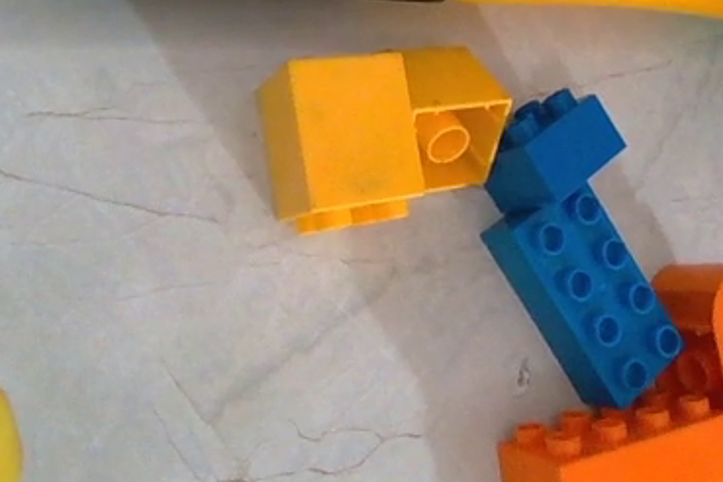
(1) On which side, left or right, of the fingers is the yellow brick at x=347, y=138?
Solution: left
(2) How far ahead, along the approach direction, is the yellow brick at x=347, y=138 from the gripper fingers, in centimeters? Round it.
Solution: approx. 10 cm
